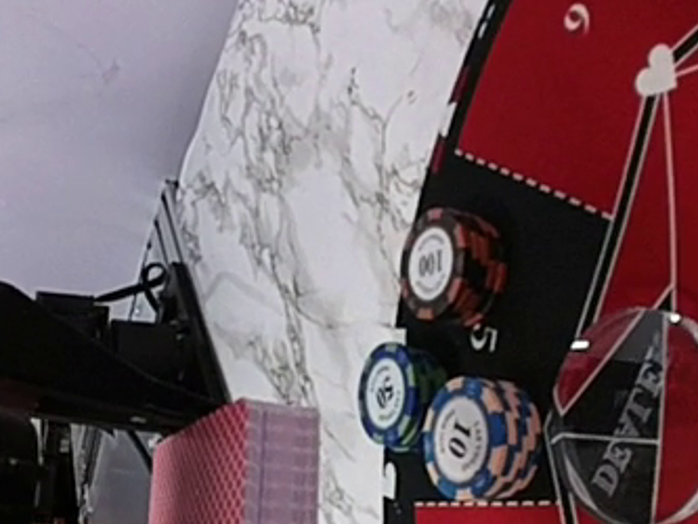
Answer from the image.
Which is further into the scene, pixel (168, 344) or pixel (300, 34)? -> As for pixel (168, 344) and pixel (300, 34), the farther away is pixel (168, 344).
I want to know how far pixel (168, 344) is from pixel (403, 420). -> The straight-line distance between pixel (168, 344) and pixel (403, 420) is 31.0 cm.
Does the camera see pixel (403, 420) from a shorter distance than pixel (613, 168)? Reply YES or NO. -> NO
Can you measure pixel (126, 491) to pixel (223, 82)? -> The distance separating pixel (126, 491) and pixel (223, 82) is roughly 42.6 cm.
Tell me whether pixel (126, 491) is closer to the camera than pixel (489, 334). Reply YES or NO. -> NO
Camera-to-pixel (223, 82) range? -> From where the picture was taken, pixel (223, 82) is about 57.5 cm away.
